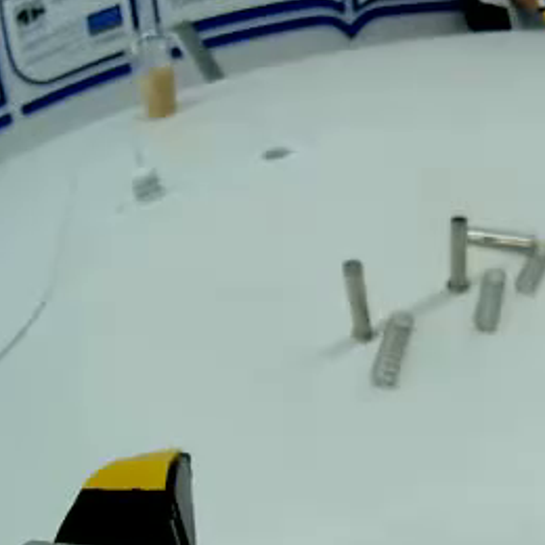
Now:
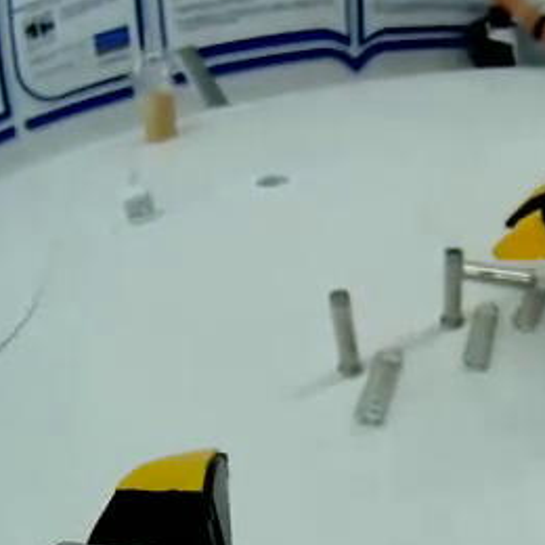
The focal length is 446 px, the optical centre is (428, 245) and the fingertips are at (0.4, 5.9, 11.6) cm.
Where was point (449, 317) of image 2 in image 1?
[456, 282]
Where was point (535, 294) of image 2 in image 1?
[537, 258]
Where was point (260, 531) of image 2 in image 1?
[283, 498]
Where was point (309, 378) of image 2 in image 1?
[324, 343]
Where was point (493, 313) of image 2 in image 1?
[500, 278]
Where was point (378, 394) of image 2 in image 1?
[391, 357]
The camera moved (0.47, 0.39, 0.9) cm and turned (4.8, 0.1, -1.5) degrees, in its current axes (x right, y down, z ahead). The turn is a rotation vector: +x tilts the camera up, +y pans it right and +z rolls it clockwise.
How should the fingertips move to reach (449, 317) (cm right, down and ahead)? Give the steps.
Match in image 1: (456, 282)
Lens distortion: small
Corrected for the turn = (456, 282) rotated by (-4.8, -0.1, 1.5) degrees = (454, 321)
Disparity in x = 454 − 449 = 5 px, too small to triangulate
Depth ≈ 30.1 cm
Right of the camera = (x − centre x) × depth ÷ focal length = (449 − 428) × 30.1 ÷ 446 = 1.4 cm
Down from the camera = (y − centre y) × depth ÷ focal length = (317 − 245) × 30.1 ÷ 446 = 4.9 cm
Offset = (right, down, depth) − fingertips = (1.4, 4.9, 30.1) − (0.4, 5.9, 11.6) = (1.0, -1.0, 18.5) cm
Between the fingers? no
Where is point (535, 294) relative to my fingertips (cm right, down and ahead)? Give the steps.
Match in image 1: (537, 258)
Lens distortion: small
Corrected for the turn = (537, 258) rotated by (-4.8, -0.1, 1.5) degrees = (536, 298)
Disparity in y = 298 − 294 = 4 px, too small to triangulate
Depth ≈ 32.1 cm
Right of the camera ≈ 7.9 cm
Down from the camera ≈ 3.6 cm
Offset = (right, down, depth) − fingertips = (7.9, 3.6, 32.1) − (0.4, 5.9, 11.6) = (7.5, -2.3, 20.5) cm
Between the fingers? no
